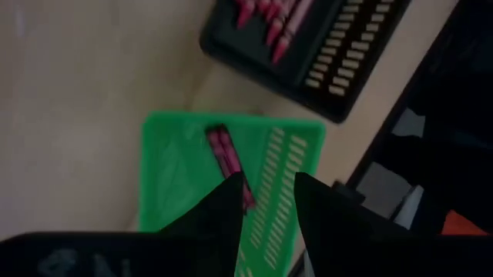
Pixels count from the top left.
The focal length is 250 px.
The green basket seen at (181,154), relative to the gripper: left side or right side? Easy: left.
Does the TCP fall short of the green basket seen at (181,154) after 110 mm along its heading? no
